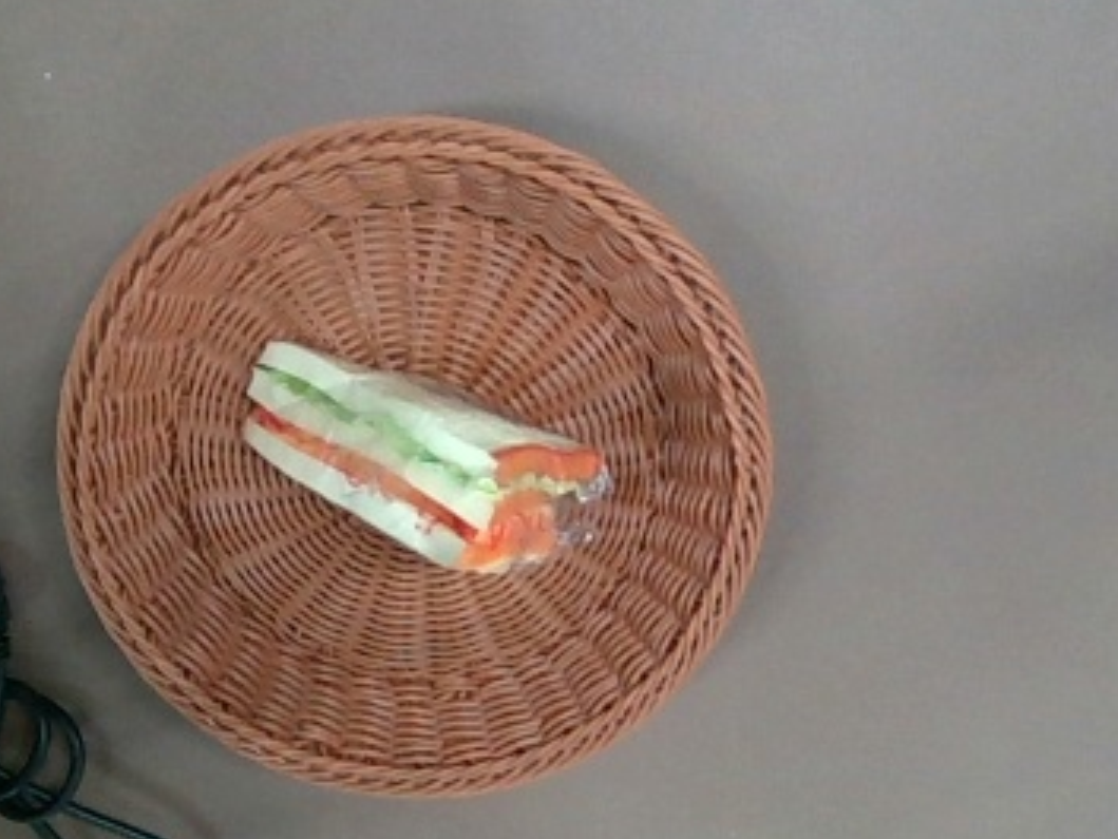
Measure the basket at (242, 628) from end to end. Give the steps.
Real span ≈ 29.2 cm
Opposite edges: (58, 455), (771, 455)
Span in pixels = 771 - 58 = 713 px
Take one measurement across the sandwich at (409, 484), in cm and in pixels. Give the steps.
Real span ≈ 6.2 cm
Opposite edges: (390, 537), (444, 392)
Span in pixels = sqrt((444 - 390)^2 + (537 - 392)^2) = 155 px
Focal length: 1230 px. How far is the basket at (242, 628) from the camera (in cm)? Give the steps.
Depth = focal length * real span / span in pixels = 1230 * 29.2 / 713 = 50.4 cm
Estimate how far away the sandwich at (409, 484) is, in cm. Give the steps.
Depth = focal length * real span / span in pixels = 1230 * 6.2 / 155 = 49.2 cm
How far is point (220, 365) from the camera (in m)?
0.529
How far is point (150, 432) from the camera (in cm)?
52.7
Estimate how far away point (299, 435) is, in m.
0.496
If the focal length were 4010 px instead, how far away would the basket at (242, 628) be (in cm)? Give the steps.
Depth = focal length * real span / span in pixels = 4010 * 29.2 / 713 = 164.2 cm
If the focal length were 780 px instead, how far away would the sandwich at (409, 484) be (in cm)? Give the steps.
Depth = focal length * real span / span in pixels = 780 * 6.2 / 155 = 31.2 cm
